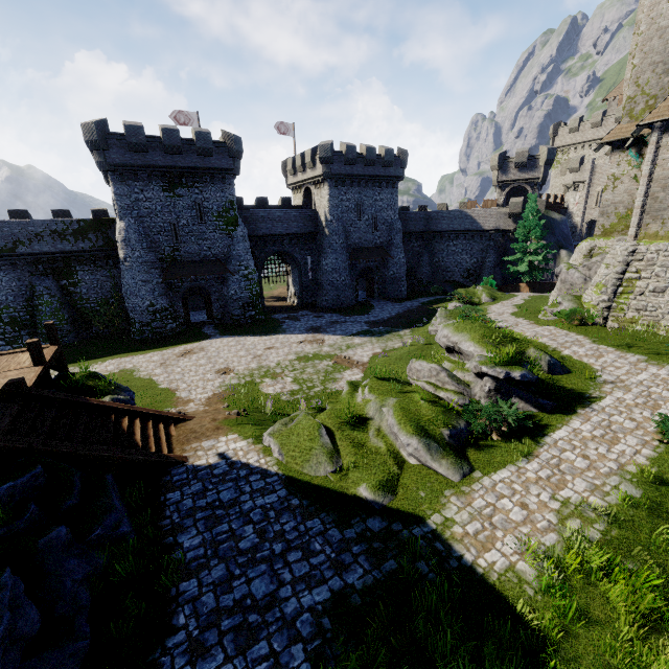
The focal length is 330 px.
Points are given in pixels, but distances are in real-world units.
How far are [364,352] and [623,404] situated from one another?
48.2 feet

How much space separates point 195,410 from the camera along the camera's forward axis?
16219mm

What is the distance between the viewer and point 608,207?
21312 millimetres

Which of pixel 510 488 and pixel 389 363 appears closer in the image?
pixel 510 488

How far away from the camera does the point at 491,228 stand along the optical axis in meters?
41.5

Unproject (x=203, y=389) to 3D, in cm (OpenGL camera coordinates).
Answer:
(-754, -315, -1922)

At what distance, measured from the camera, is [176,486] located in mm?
9227

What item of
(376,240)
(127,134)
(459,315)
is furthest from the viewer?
(376,240)

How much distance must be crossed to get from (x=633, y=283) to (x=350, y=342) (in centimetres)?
1717

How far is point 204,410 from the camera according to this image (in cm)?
1596

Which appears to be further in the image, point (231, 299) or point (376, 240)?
point (376, 240)

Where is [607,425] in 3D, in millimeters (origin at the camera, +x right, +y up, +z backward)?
(8389, -2807, -10266)

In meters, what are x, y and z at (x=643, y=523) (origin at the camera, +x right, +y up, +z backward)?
(6.79, -4.14, -7.35)

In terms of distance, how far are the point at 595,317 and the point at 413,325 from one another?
14290 mm

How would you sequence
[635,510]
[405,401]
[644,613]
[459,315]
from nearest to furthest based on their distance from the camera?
[644,613] → [635,510] → [405,401] → [459,315]

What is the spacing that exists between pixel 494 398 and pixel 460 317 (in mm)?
10350

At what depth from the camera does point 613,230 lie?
70.0ft

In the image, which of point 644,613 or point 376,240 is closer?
point 644,613

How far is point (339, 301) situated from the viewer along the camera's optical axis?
3894 cm

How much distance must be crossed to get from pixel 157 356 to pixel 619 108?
65.6 metres

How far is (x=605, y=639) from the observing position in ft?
18.2

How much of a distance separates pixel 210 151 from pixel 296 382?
880 inches

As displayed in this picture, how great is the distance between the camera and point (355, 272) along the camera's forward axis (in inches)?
1591
